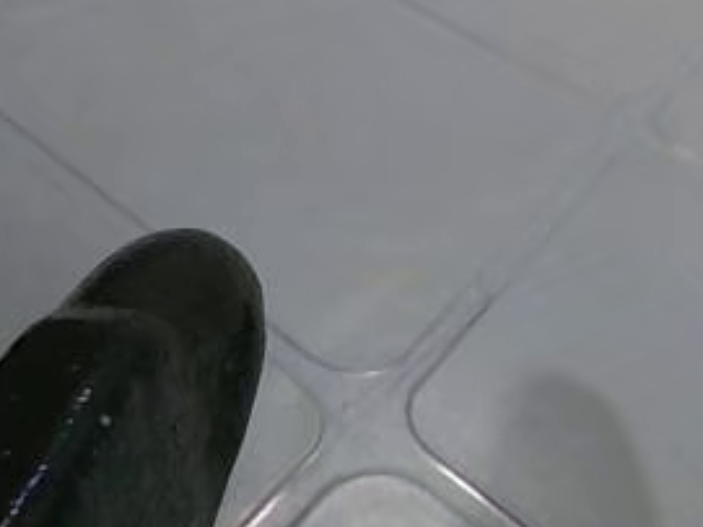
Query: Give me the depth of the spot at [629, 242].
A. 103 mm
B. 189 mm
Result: B
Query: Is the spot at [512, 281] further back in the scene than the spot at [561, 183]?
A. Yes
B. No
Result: B
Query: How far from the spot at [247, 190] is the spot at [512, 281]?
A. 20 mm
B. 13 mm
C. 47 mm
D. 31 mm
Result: C
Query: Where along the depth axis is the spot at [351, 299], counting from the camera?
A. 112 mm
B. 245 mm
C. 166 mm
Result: C
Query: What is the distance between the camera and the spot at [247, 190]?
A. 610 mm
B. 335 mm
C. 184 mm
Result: C
